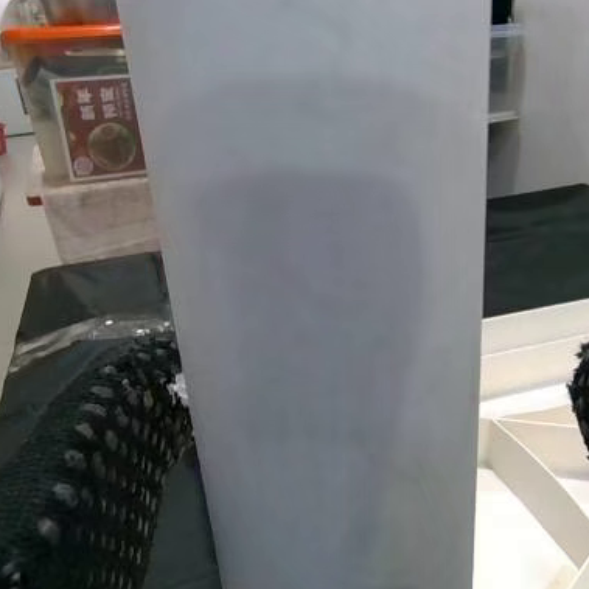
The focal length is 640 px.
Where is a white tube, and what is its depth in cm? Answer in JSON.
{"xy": [313, 87], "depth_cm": 6.6}
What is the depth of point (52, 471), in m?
0.065
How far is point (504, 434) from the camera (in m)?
0.390
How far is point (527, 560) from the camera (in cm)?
32.4
